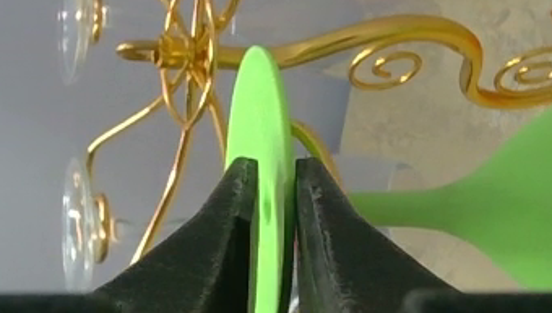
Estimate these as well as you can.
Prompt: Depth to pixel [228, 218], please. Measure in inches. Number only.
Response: 4.2

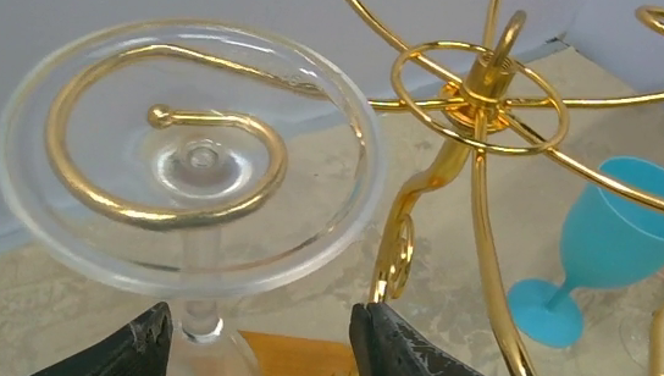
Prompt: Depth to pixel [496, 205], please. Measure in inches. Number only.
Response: 23.7

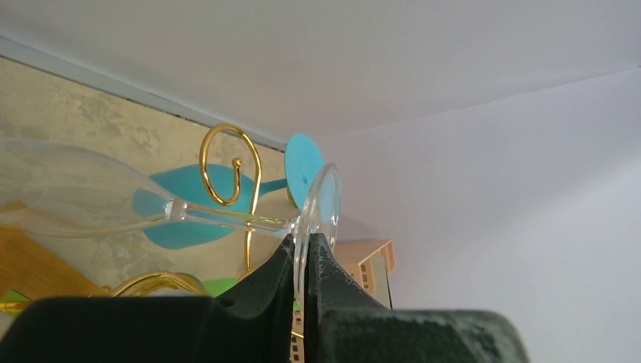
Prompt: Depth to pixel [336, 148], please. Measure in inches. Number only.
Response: 40.9

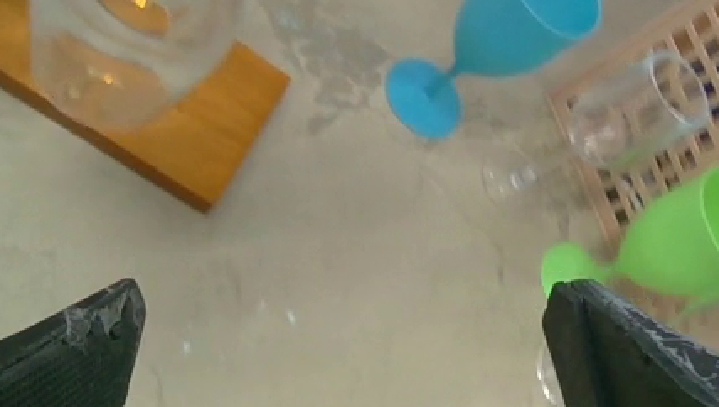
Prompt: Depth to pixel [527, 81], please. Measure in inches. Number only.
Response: 26.9

